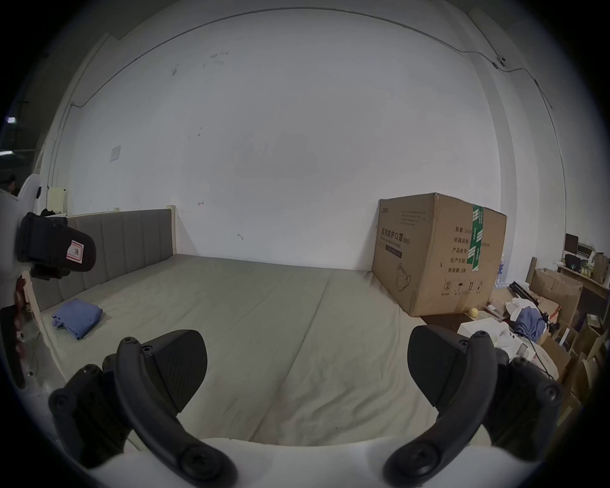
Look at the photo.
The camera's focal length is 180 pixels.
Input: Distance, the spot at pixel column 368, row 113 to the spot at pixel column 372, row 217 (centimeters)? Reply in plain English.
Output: The distance separating the spot at pixel column 368, row 113 and the spot at pixel column 372, row 217 is roughly 76.1 cm.
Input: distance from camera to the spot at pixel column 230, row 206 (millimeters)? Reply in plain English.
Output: The distance from the camera to the spot at pixel column 230, row 206 is 1172 mm.
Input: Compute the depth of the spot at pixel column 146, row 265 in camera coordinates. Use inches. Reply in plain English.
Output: Along the camera's viewing axis, the spot at pixel column 146, row 265 is 34.6 in out.
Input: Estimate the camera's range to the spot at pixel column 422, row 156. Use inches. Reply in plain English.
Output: In camera coordinates, the spot at pixel column 422, row 156 has a depth of 41.5 in.
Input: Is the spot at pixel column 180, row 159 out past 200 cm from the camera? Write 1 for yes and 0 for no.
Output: 0
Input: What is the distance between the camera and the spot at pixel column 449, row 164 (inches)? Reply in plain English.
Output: The camera sees the spot at pixel column 449, row 164 at a depth of 41.0 in.
